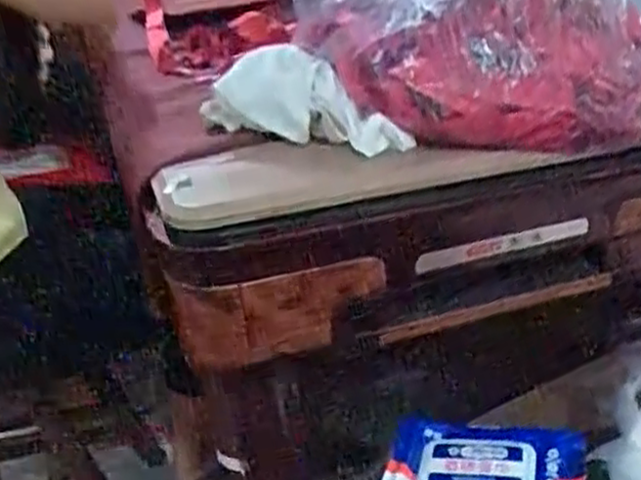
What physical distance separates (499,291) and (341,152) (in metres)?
0.17

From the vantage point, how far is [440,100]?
0.52m

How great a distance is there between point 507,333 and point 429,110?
0.693 feet

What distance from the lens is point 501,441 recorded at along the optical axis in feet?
1.95

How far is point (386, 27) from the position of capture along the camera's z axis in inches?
20.04

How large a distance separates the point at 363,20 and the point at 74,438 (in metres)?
0.88

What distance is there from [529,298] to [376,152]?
7.23 inches

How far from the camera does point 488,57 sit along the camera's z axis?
0.49 m

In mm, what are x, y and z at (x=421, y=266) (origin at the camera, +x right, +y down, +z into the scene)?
(75, 20, 539)

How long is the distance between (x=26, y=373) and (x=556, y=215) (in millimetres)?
799

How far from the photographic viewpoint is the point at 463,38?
0.52 m

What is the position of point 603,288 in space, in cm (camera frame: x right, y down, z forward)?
(24.7, 4.1, 62.5)

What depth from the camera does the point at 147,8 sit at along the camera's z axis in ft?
2.81

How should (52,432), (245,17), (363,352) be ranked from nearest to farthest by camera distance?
(363,352) → (245,17) → (52,432)

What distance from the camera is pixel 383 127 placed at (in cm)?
51.6

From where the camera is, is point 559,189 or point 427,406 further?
point 427,406

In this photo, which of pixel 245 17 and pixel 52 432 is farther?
pixel 52 432

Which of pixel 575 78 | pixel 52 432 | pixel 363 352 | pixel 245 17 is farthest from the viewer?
pixel 52 432

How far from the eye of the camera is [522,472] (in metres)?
0.57

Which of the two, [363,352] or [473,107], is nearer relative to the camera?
[473,107]

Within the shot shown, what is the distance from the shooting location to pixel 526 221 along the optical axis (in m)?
0.55

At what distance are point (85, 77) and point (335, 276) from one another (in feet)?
1.72

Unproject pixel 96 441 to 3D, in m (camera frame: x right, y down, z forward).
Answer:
(-0.333, 0.307, 1.150)
